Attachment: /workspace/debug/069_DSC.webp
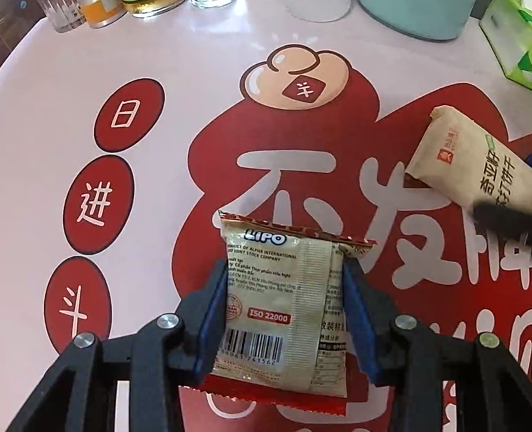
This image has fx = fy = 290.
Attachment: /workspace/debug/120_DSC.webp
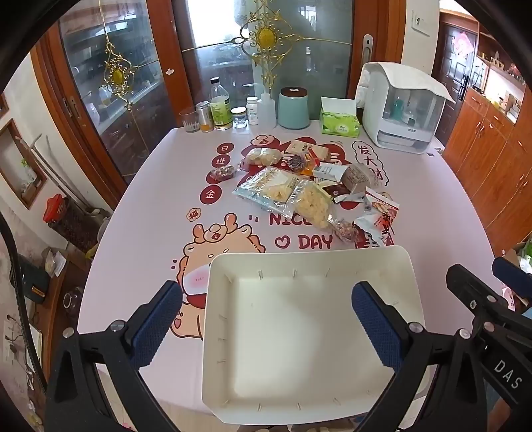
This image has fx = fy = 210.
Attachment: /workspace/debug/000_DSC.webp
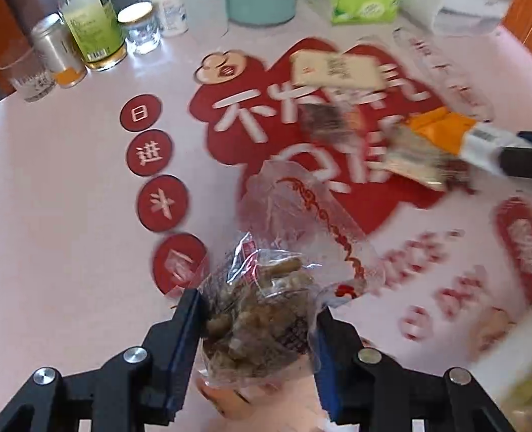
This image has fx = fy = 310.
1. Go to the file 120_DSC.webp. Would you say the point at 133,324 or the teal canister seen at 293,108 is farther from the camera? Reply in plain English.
My answer is the teal canister seen at 293,108.
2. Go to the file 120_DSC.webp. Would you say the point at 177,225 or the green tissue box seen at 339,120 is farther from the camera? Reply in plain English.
The green tissue box seen at 339,120 is further.
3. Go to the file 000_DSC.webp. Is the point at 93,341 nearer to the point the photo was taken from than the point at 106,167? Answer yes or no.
yes
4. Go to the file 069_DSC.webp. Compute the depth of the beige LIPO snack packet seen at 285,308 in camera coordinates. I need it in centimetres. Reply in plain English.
The camera is 10.6 centimeters from the beige LIPO snack packet seen at 285,308.
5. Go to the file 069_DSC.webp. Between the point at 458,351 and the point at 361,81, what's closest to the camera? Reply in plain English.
the point at 458,351
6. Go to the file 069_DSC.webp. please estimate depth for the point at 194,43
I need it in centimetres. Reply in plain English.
Looks like 19.7 centimeters.
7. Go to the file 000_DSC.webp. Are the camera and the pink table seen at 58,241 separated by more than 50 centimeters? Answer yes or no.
no
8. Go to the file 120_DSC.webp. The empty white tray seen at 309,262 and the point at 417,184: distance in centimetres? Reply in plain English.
Roughly 45.6 centimeters in a straight line.
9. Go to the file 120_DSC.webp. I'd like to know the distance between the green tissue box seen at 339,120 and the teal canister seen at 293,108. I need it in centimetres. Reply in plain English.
About 15.6 centimeters apart.
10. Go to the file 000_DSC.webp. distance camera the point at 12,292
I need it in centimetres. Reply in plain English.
I'd say 24.6 centimeters.
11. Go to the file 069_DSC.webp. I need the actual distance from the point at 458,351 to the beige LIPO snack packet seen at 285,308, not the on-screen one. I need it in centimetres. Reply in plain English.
Estimated: 6.4 centimeters.
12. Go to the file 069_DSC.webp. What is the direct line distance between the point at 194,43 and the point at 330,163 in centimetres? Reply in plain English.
Close to 14.9 centimeters.
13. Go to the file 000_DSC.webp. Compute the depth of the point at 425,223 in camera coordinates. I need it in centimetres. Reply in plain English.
I'd estimate 28.5 centimeters.
